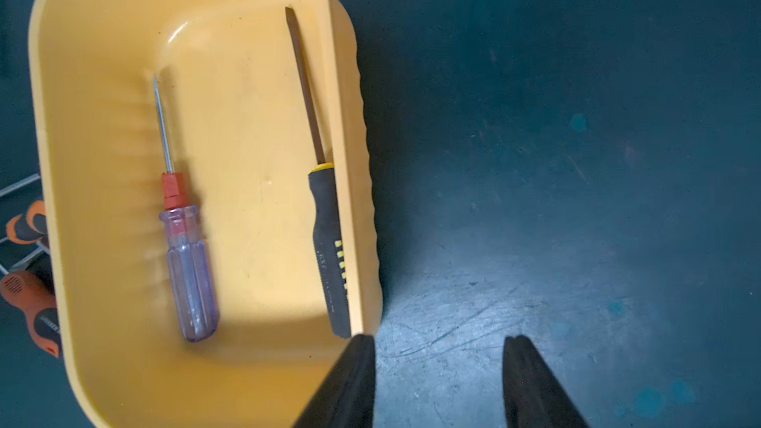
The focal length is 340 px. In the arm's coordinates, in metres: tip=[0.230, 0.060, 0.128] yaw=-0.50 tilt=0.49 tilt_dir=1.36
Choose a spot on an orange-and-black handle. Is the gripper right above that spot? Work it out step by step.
Orange-and-black handle: pixel (30, 302)
Spot straight below the gripper: (461, 251)
Gap right in the image ≈ -0.291 m
Gap up in the image ≈ -0.037 m
Image right, in the arm's axes = (cos(yaw), sin(yaw)) = (cos(-0.50), sin(-0.50)) = (0.878, -0.479)
Image up, in the arm's axes = (-sin(yaw), cos(yaw)) = (0.479, 0.878)
Move = gap right × image right + gap up × image up = -0.291 × (0.878, -0.479) + (-0.037) × (0.479, 0.878) = (-0.273, 0.107) m
Target = tip + move = (0.230, 0.060) + (-0.273, 0.107) = (-0.043, 0.167) m
Length of the move = √((-0.273)² + 0.107²) = 0.293 m
Lined up (within 0.02 m)? 0.293 ≥ 0.02, so no
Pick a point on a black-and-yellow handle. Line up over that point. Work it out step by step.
Black-and-yellow handle: pixel (330, 248)
Spot straight below the gripper: (461, 251)
Gap right in the image ≈ -0.075 m
Gap up in the image ≈ 0.006 m
Image right, in the arm's axes = (cos(yaw), sin(yaw)) = (cos(-0.50), sin(-0.50)) = (0.878, -0.479)
Image up, in the arm's axes = (-sin(yaw), cos(yaw)) = (0.479, 0.878)
Move = gap right × image right + gap up × image up = -0.075 × (0.878, -0.479) + 0.006 × (0.479, 0.878) = (-0.063, 0.041) m
Target = tip + move = (0.230, 0.060) + (-0.063, 0.041) = (0.167, 0.101) m
Length of the move = √((-0.063)² + 0.041²) = 0.075 m
Lined up already (within 0.02 m)? 0.075 ≥ 0.02, so no
